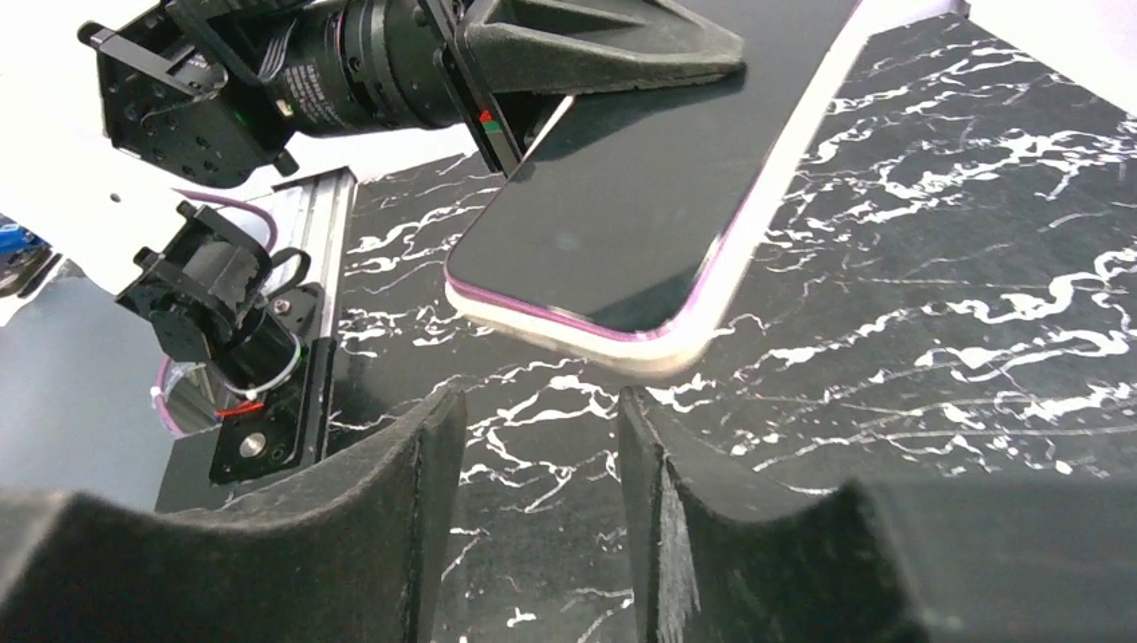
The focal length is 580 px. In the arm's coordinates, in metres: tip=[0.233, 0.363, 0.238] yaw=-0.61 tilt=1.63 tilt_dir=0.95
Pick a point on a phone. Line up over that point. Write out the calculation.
Phone: pixel (598, 261)
Where the gripper would land: (538, 396)
Offset right in the picture ≈ 0.021 m
Offset up in the picture ≈ 0.014 m
Picture right, in the arm's axes = (cos(yaw), sin(yaw)) = (cos(-0.61), sin(-0.61)) = (0.820, -0.573)
Picture up, in the arm's axes = (-sin(yaw), cos(yaw)) = (0.573, 0.820)
Move = offset right · picture right + offset up · picture up = 0.021 · (0.820, -0.573) + 0.014 · (0.573, 0.820) = (0.025, -0.001) m
Target = tip + move = (0.233, 0.363) + (0.025, -0.001) = (0.258, 0.362) m
Distance to move = √(0.025² + (-0.001)²) = 0.025 m
Lined up before the move (within 0.02 m)? 0.025 ≥ 0.02, so no
